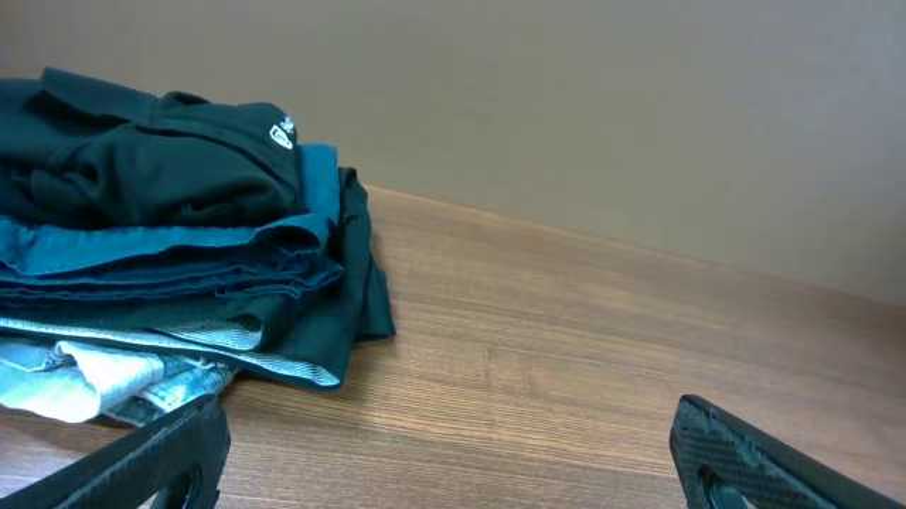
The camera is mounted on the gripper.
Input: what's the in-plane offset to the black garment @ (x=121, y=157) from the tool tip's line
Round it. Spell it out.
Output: Left: nineteen centimetres / up: one centimetre.
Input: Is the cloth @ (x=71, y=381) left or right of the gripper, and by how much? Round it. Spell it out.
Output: Left: twenty centimetres.
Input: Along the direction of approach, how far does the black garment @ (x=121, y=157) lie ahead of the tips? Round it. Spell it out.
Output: Nineteen centimetres.
